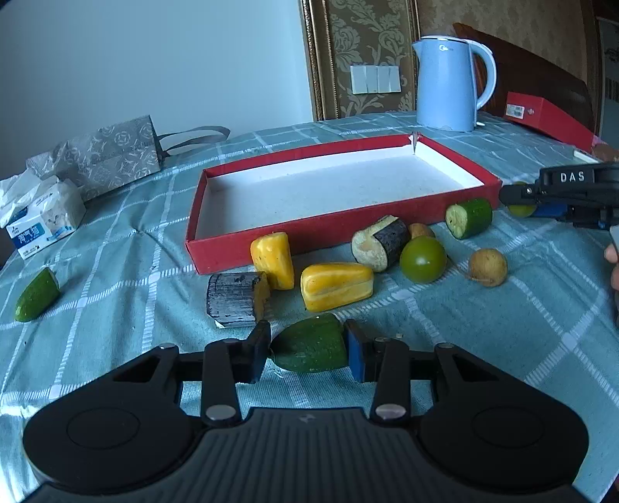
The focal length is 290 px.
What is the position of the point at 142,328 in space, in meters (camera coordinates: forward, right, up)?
(0.188, -0.122, -0.053)

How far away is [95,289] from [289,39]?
77.1cm

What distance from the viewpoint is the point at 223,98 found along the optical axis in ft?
2.223

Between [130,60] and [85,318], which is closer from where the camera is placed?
[85,318]

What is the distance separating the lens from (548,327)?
0.146 m

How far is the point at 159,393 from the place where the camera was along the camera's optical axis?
62 millimetres

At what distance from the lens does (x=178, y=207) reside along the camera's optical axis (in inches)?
13.87

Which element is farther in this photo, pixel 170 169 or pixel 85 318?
pixel 170 169

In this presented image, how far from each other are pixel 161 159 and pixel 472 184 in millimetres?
578

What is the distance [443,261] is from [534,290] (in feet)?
0.281

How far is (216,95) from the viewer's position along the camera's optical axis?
0.667m

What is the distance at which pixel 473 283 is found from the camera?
0.188 metres

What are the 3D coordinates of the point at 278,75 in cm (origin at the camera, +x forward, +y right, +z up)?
(68.9, -7.6, 50.7)

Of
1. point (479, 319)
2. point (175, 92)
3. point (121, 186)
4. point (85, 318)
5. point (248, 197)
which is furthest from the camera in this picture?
point (175, 92)

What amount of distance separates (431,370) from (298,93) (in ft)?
2.695

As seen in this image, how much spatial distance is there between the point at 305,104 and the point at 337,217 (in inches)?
25.95

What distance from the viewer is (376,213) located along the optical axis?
0.748 feet

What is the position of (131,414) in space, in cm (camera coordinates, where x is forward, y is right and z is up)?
(5.2, -4.1, -3.7)

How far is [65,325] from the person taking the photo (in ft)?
0.637

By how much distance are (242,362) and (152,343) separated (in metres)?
0.119

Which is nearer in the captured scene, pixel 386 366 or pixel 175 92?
pixel 386 366

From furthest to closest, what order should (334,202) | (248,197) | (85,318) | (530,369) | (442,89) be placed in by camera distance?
(442,89) → (248,197) → (334,202) → (85,318) → (530,369)

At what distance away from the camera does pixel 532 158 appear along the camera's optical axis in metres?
0.411
